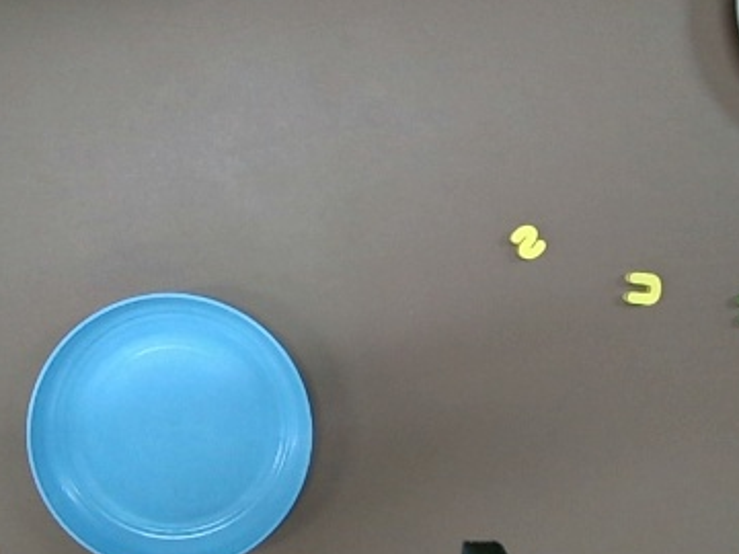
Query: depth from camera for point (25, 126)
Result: Judging by eye, point (25, 126) is 542 mm from the camera.
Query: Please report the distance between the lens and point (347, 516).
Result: The camera depth at point (347, 516) is 587 mm.
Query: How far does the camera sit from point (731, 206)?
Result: Judging by eye, point (731, 206) is 614 mm from the camera.
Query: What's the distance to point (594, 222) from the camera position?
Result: The camera's distance to point (594, 222) comes out to 601 mm.
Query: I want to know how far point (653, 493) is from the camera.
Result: The camera sees point (653, 493) at a depth of 617 mm.
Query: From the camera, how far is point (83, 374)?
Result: Measured from the camera, point (83, 374) is 546 mm away.
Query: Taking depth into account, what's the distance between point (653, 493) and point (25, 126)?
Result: Measured point to point, point (653, 493) and point (25, 126) are 532 mm apart.
